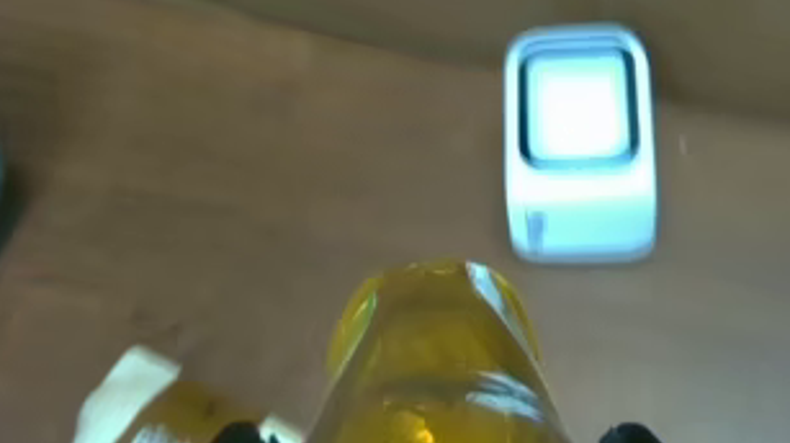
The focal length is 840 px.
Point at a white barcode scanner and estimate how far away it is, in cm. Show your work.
Position in the image: (582, 204)
Endpoints: (580, 27), (580, 261)
Size in pixels = 261 - 27 = 234 px
True size ≈ 14.6 cm
Depth = focal length * true size / size in pixels = 840 * 14.6 / 234 = 52.4 cm
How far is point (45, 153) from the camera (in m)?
0.661
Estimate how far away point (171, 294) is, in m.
0.575
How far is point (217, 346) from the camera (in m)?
0.548
